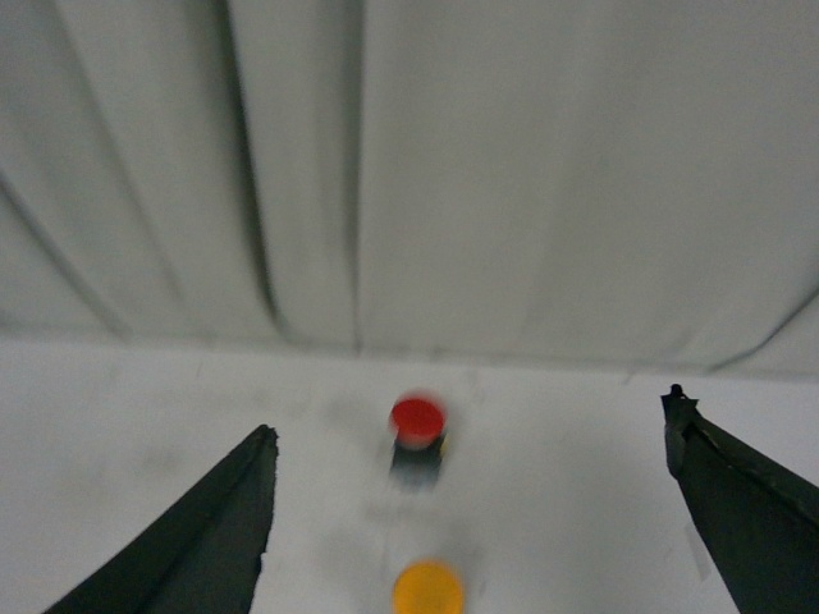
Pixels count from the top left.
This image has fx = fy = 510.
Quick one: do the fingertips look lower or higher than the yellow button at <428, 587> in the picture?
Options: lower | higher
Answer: higher
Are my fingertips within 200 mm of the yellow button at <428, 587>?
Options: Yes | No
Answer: No
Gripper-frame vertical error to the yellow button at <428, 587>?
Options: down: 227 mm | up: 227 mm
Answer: down: 227 mm
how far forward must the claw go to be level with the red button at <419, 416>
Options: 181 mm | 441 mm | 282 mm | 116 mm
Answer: 181 mm
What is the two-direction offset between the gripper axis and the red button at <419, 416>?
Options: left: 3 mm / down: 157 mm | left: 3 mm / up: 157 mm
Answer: left: 3 mm / down: 157 mm
